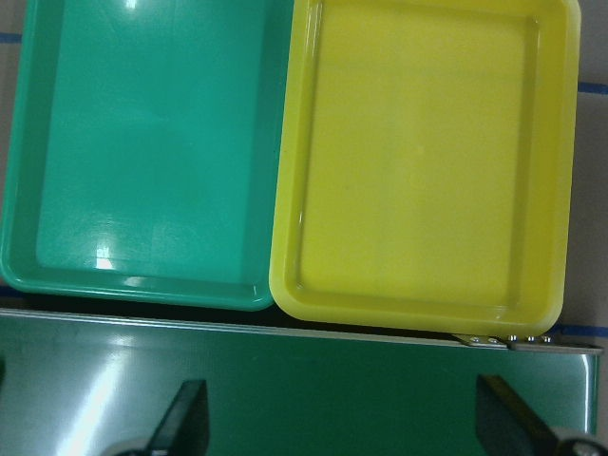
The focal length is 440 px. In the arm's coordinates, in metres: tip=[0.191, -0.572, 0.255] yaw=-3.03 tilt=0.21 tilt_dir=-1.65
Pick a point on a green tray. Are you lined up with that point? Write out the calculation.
Green tray: at (144, 157)
Where the gripper would land: (311, 320)
Error right in the picture ≈ -0.151 m
Error up in the picture ≈ 0.153 m
Picture right, in the arm's axes = (cos(yaw), sin(yaw)) = (cos(-3.03), sin(-3.03)) = (-0.994, -0.111)
Picture up, in the arm's axes = (-sin(yaw), cos(yaw)) = (0.111, -0.994)
Move = error right × picture right + error up × picture up = -0.151 × (-0.994, -0.111) + 0.153 × (0.111, -0.994) = (0.167, -0.135) m
New position = tip + move = (0.191, -0.572) + (0.167, -0.135) = (0.358, -0.707) m
Distance to move = √(0.167² + (-0.135)²) = 0.215 m
Lined up (within 0.02 m)? 0.215 ≥ 0.02, so no
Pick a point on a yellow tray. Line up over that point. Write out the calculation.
Yellow tray: at (423, 197)
Where the gripper would land: (311, 320)
Error right in the picture ≈ 0.110 m
Error up in the picture ≈ 0.109 m
Picture right, in the arm's axes = (cos(yaw), sin(yaw)) = (cos(-3.03), sin(-3.03)) = (-0.994, -0.111)
Picture up, in the arm's axes = (-sin(yaw), cos(yaw)) = (0.111, -0.994)
Move = error right × picture right + error up × picture up = 0.110 × (-0.994, -0.111) + 0.109 × (0.111, -0.994) = (-0.097, -0.121) m
New position = tip + move = (0.191, -0.572) + (-0.097, -0.121) = (0.094, -0.693) m
Distance to move = √((-0.097)² + (-0.121)²) = 0.155 m
Lined up to begin with (within 0.02 m)? 0.155 ≥ 0.02, so no
